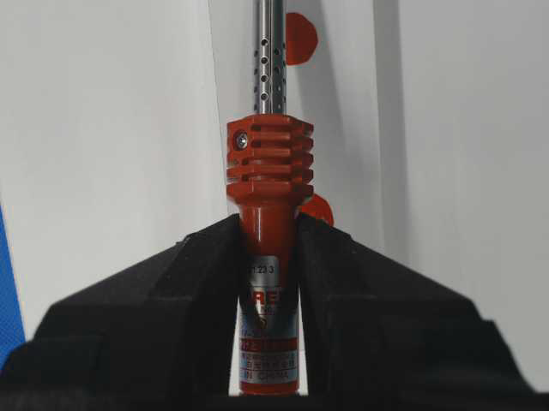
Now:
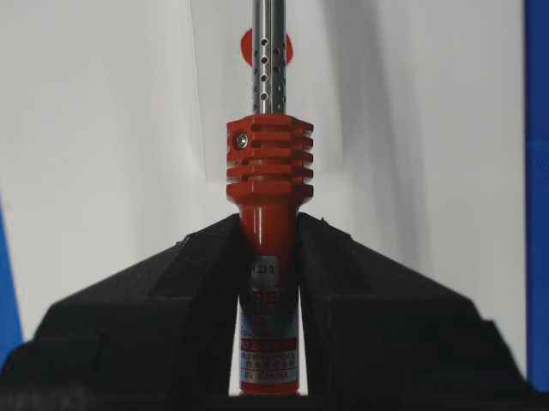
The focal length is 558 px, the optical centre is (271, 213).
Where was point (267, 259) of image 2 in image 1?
moved
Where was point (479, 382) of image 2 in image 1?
on the gripper
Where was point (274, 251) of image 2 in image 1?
moved
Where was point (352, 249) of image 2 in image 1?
on the gripper
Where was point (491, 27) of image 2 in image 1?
out of view
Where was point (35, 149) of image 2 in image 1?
hidden
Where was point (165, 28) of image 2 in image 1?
[197, 184]
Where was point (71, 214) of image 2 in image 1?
hidden
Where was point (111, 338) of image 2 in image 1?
on the gripper
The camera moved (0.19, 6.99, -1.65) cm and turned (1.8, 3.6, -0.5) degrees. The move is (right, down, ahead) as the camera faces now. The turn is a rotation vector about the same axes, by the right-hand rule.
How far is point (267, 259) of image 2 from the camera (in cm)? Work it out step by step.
In image 1: it moved, so can't triangulate
Depth by eye: about 14.5 cm
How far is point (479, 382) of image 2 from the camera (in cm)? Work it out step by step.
In image 1: it moves with the camera, so can't triangulate
Depth by eye: about 6.6 cm
